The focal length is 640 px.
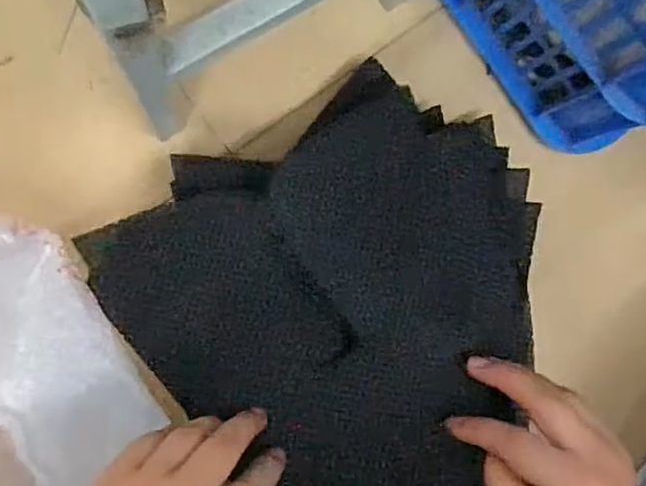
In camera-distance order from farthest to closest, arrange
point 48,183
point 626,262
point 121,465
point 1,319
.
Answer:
point 626,262
point 48,183
point 1,319
point 121,465

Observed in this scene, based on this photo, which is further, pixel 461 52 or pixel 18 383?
pixel 461 52

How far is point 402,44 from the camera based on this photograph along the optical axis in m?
0.497

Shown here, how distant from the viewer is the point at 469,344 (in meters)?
0.456

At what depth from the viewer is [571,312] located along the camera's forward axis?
521 mm

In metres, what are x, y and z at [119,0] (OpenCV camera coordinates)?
(-0.074, -0.089, 0.230)

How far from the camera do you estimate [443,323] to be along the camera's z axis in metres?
0.460

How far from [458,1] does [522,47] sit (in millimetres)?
59

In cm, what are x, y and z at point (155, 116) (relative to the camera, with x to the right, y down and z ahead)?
(-11.9, -9.0, 45.1)

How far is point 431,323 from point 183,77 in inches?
9.94

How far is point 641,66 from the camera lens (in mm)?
379

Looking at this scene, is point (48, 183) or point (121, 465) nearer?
point (121, 465)

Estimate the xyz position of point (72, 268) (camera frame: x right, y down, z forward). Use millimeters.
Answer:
(-157, 16, 392)

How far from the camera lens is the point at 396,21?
49.2cm

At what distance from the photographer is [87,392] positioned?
1.251ft

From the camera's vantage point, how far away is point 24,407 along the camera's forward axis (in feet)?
1.307

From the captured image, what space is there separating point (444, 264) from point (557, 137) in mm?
126

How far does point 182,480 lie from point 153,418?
0.074 metres

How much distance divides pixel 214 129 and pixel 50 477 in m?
0.261

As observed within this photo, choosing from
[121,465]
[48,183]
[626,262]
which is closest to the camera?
[121,465]

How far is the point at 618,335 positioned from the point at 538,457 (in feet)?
0.750

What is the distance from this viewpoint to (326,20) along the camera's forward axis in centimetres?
48.6

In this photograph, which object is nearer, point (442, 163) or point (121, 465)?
point (121, 465)
